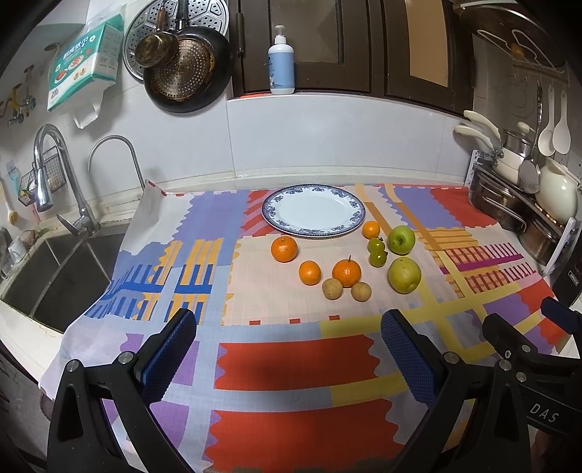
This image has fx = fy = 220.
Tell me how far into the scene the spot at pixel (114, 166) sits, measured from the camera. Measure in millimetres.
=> 490 mm
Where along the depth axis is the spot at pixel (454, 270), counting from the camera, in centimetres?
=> 32 cm
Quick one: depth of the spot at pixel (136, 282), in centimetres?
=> 32 cm
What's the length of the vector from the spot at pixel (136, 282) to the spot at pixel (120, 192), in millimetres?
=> 417 mm
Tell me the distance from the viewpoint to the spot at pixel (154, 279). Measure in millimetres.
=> 331 mm
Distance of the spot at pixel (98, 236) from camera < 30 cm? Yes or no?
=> no
